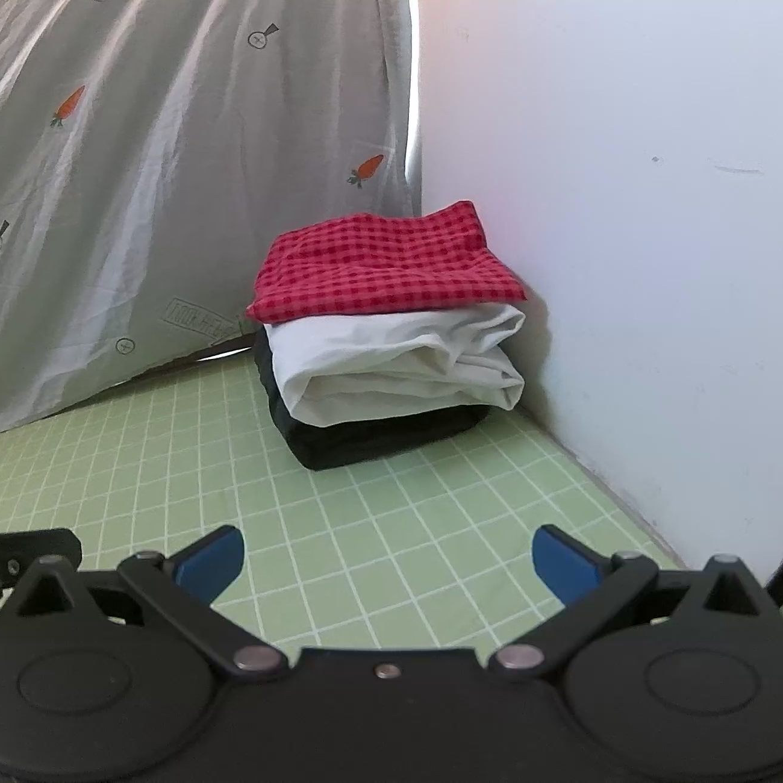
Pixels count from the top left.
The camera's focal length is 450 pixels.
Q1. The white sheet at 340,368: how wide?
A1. Close to 9.7 centimeters.

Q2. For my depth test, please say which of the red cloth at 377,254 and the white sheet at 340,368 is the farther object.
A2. The red cloth is further.

